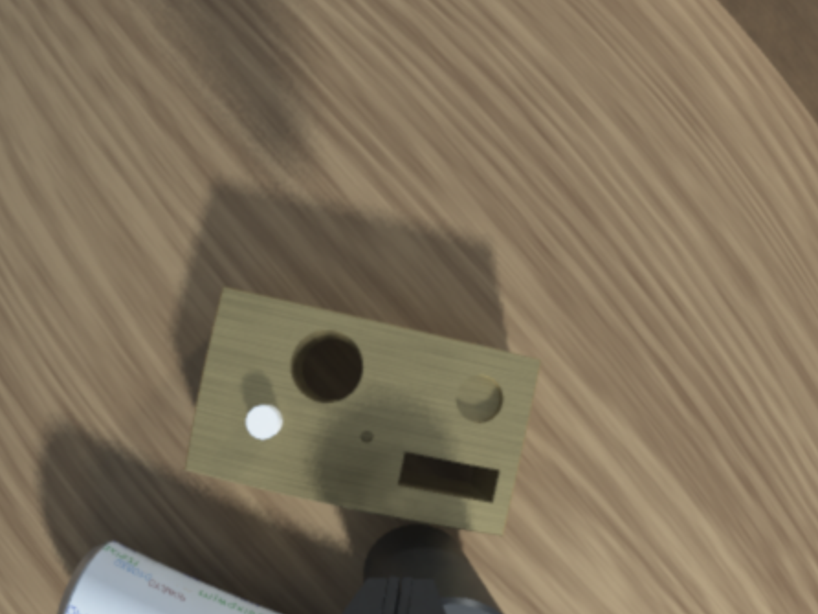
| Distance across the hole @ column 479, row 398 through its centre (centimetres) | 1.6 |
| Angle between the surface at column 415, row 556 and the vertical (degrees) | 0 |
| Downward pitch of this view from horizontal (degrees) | 81 |
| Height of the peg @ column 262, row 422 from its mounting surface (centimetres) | 0.9 |
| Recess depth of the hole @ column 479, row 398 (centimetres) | 0.5 |
